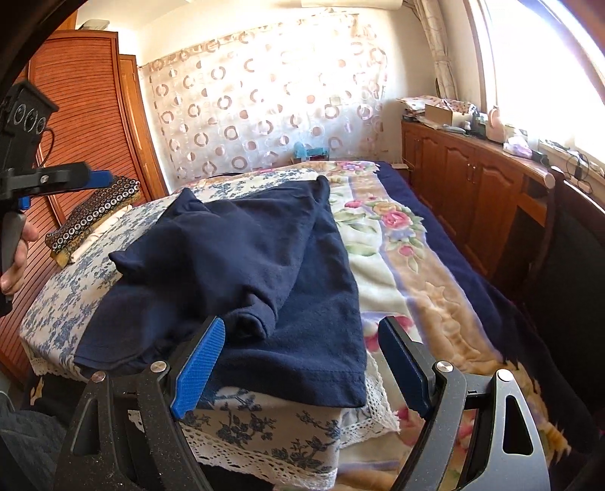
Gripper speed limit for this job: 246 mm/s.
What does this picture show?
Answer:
A gripper's two jaws with blue pads reach toward a bed where a dark navy cloth lies on floral fabric, with wooden cabinets and a curtain around it.
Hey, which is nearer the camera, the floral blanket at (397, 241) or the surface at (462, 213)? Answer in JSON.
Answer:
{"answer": "floral blanket at (397, 241)"}
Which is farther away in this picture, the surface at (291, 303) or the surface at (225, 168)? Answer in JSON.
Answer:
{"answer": "surface at (225, 168)"}
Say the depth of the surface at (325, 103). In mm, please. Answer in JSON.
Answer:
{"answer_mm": 1686}
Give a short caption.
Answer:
Gripper facing cloth on a bed
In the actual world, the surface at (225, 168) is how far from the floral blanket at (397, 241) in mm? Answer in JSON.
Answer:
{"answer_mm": 1947}
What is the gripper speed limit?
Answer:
246 mm/s
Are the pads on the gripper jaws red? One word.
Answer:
Blue
